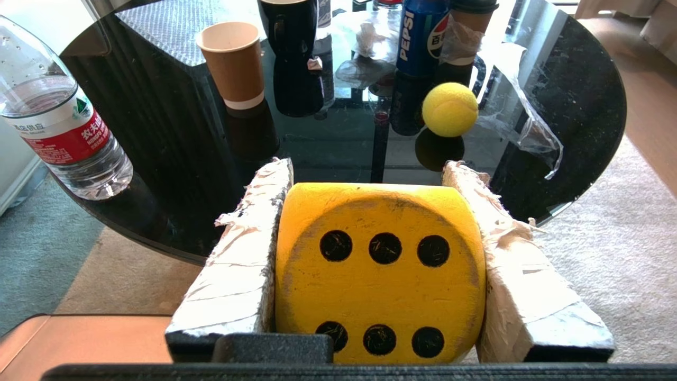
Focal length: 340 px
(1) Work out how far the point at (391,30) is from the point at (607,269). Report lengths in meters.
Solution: Around 0.741 m.
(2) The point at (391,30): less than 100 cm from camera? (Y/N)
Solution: Y
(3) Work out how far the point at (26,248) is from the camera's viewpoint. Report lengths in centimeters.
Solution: 85.0 cm from the camera.
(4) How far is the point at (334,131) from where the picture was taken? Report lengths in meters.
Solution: 0.450 m from the camera.
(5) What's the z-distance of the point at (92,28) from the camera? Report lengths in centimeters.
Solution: It's about 64.2 cm away.
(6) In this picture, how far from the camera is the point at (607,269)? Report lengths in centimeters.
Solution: Its depth is about 78.4 cm.
